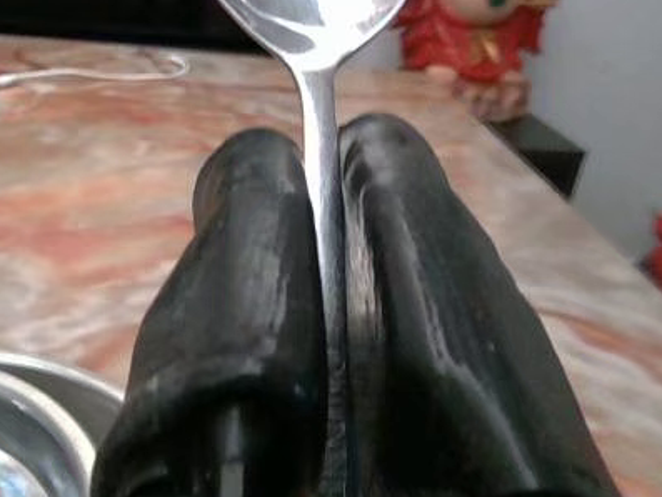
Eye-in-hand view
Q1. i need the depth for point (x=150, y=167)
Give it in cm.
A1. The depth is 50.6 cm.

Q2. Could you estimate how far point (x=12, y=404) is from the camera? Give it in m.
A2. It's roughly 0.213 m from the lens.

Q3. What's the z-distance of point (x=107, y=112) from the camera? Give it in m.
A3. Close to 0.600 m.

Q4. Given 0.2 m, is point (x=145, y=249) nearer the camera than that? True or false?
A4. false

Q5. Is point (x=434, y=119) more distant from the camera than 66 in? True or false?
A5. false

